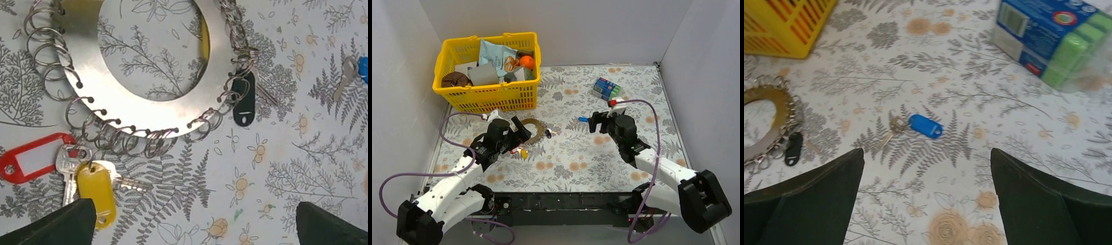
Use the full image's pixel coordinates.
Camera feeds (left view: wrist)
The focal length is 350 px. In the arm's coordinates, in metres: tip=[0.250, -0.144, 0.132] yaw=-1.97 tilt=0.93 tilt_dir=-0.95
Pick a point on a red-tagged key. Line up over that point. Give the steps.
Red-tagged key: pixel (32, 156)
Where the gripper would land: (105, 175)
Error right in the image ≈ -0.046 m
Error up in the image ≈ 0.015 m
Image right, in the arm's axes = (cos(yaw), sin(yaw)) = (cos(-1.97), sin(-1.97)) = (-0.389, -0.921)
Image up, in the arm's axes = (-sin(yaw), cos(yaw)) = (0.921, -0.389)
Move = error right × image right + error up × image up = -0.046 × (-0.389, -0.921) + 0.015 × (0.921, -0.389) = (0.032, 0.037) m
Target = tip + move = (0.250, -0.144) + (0.032, 0.037) = (0.282, -0.107) m
Length of the move = √(0.032² + 0.037²) = 0.049 m
Lined up before the move (within 0.02 m)? 0.049 ≥ 0.02, so no
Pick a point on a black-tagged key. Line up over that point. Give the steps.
Black-tagged key: pixel (242, 97)
Where the gripper would land: (105, 175)
Error right in the image ≈ 0.119 m
Error up in the image ≈ 0.058 m
Image right, in the arm's axes = (cos(yaw), sin(yaw)) = (cos(-1.97), sin(-1.97)) = (-0.389, -0.921)
Image up, in the arm's axes = (-sin(yaw), cos(yaw)) = (0.921, -0.389)
Move = error right × image right + error up × image up = 0.119 × (-0.389, -0.921) + 0.058 × (0.921, -0.389) = (0.007, -0.132) m
Target = tip + move = (0.250, -0.144) + (0.007, -0.132) = (0.257, -0.276) m
Length of the move = √(0.007² + (-0.132)²) = 0.132 m
Lined up before the move (within 0.02 m)? 0.132 ≥ 0.02, so no
